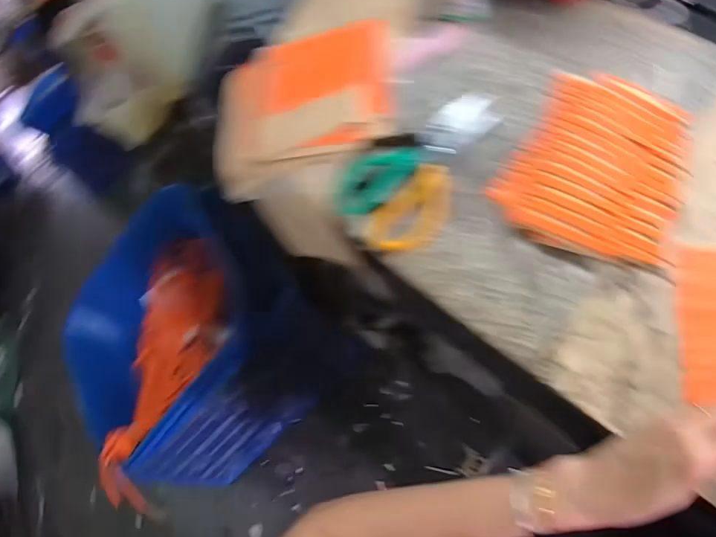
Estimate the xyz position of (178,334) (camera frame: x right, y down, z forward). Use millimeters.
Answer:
(-430, 155, 1018)

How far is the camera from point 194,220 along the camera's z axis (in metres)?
1.057

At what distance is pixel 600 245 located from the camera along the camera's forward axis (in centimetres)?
36.7

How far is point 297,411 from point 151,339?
0.408m

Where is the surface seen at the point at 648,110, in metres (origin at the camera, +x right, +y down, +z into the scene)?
(0.300, -0.169, 0.391)

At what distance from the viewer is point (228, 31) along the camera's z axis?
0.714m

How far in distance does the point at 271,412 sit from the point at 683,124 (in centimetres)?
104.6

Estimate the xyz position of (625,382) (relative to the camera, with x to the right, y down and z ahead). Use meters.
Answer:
(0.216, 0.099, 0.324)

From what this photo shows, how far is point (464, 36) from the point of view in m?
0.558

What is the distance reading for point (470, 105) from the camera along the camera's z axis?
1.627 feet

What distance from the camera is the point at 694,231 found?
33.8cm

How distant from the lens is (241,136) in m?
0.615

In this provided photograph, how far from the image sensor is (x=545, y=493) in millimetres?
248

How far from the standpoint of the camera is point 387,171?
0.493 metres
